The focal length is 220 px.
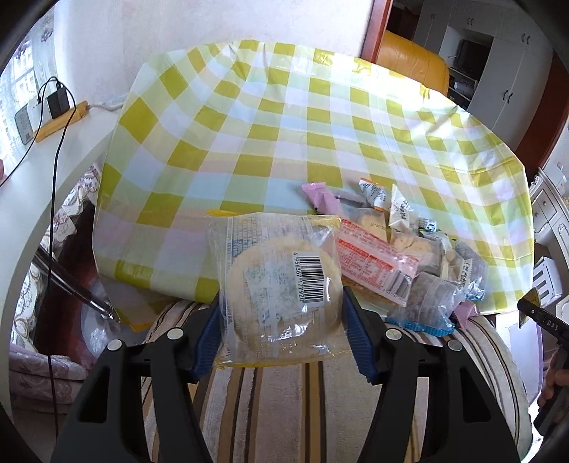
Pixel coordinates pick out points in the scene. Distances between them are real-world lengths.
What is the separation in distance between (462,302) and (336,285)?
24.1cm

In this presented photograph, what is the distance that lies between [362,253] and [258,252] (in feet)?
0.387

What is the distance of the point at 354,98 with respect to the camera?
19.05 inches

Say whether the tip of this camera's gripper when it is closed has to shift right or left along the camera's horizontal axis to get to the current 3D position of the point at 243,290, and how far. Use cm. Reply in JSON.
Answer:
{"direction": "left", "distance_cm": 2.0}

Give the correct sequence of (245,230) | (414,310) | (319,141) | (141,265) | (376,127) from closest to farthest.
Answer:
(245,230) → (414,310) → (141,265) → (319,141) → (376,127)

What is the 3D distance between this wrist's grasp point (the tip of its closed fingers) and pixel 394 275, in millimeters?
114

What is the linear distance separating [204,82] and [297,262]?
0.455m

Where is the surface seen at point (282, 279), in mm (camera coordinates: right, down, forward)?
(-1, 20, 105)

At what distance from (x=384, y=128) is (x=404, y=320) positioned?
473mm

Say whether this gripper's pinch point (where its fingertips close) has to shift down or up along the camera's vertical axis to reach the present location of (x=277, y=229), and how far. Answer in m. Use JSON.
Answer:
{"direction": "up", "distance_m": 0.039}

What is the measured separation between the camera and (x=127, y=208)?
0.242 m

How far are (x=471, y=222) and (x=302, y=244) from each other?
0.442 m

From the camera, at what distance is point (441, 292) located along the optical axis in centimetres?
17.9

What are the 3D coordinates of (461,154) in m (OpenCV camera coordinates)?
(0.494, -0.233, 0.434)

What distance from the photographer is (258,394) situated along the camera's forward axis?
0.394ft

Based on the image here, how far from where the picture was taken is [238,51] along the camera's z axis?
0.423 m

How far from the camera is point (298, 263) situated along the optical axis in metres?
0.110

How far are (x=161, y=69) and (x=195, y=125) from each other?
13.3cm

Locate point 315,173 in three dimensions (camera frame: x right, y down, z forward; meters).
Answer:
(0.049, -0.100, 0.336)

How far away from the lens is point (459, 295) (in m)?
0.181

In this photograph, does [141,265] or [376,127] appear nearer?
[141,265]

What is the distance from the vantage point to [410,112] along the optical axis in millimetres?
498

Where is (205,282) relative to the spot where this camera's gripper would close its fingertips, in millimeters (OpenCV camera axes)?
(-84, 13, 86)

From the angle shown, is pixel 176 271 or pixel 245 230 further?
pixel 176 271

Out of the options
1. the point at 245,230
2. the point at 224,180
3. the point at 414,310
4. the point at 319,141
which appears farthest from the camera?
the point at 319,141

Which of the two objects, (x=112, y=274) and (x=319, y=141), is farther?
(x=319, y=141)

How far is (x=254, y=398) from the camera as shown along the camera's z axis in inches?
4.61
